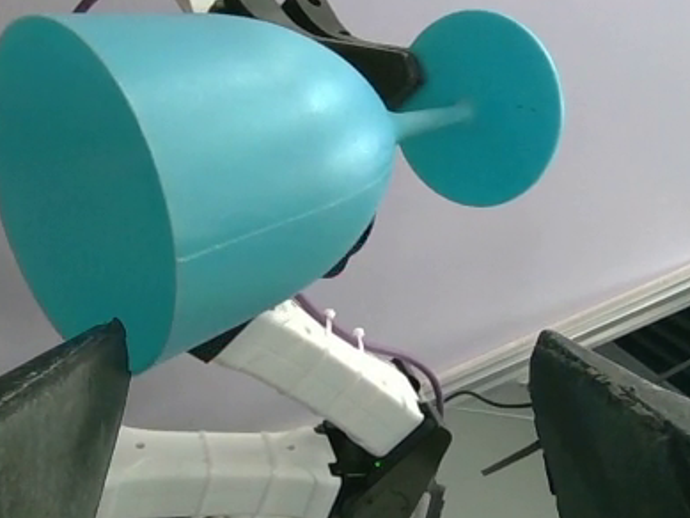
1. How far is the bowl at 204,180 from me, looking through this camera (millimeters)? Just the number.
133
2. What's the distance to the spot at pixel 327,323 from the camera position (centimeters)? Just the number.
50.8
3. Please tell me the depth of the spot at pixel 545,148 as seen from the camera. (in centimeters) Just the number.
26.0
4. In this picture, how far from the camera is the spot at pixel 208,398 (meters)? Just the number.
0.833
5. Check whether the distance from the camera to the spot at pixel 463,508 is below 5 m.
yep
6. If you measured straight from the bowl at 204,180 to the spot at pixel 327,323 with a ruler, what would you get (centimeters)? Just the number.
38.1
